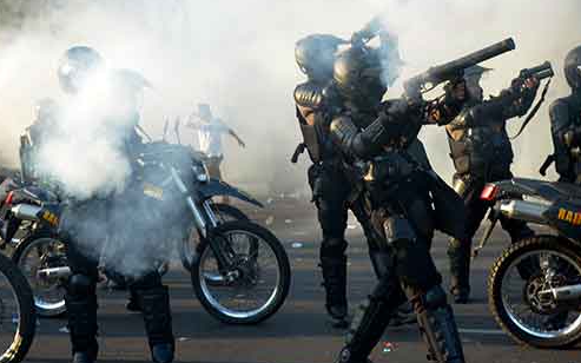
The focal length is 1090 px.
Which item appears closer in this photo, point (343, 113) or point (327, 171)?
point (343, 113)

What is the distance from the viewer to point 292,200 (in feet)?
53.7

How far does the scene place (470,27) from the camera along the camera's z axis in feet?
51.3

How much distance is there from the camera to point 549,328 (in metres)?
6.70

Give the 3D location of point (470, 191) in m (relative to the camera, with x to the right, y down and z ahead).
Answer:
(1.34, 0.07, 8.16)

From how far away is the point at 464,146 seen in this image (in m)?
8.15

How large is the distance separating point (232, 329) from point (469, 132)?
2.31 meters

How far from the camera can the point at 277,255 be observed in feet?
23.8

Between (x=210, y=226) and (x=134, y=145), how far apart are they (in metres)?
1.03

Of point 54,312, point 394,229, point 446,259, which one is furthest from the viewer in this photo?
point 446,259

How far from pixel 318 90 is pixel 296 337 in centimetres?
162

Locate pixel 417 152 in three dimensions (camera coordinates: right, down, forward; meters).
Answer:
(0.87, -0.20, 7.47)

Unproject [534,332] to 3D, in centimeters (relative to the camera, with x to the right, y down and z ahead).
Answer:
(147, 91, 664)

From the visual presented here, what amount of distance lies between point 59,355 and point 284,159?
14196 millimetres

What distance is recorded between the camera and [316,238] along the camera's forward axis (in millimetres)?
11902

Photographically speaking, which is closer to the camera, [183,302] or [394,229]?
[394,229]

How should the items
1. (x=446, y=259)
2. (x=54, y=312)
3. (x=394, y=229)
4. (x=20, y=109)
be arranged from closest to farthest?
(x=394, y=229) → (x=54, y=312) → (x=446, y=259) → (x=20, y=109)

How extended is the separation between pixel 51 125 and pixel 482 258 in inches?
182

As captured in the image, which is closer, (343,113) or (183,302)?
(343,113)

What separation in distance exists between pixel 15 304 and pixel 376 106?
2250mm

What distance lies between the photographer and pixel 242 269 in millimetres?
7383

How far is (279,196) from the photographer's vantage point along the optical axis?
17215 mm

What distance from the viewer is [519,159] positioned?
18.0m
